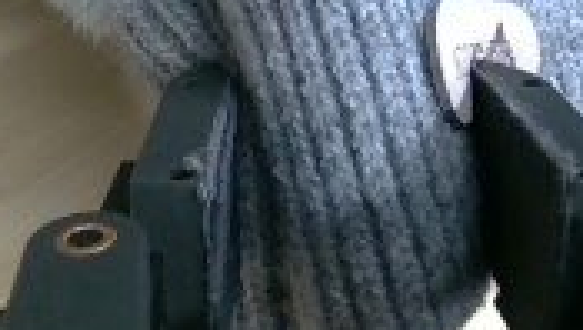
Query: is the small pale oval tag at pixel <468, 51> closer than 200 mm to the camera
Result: yep
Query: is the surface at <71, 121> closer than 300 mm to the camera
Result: yep
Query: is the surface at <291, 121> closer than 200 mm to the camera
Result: yep
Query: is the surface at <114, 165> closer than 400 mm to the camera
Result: yep
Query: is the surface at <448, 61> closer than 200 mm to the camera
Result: yep
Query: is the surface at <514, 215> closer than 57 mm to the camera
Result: nope
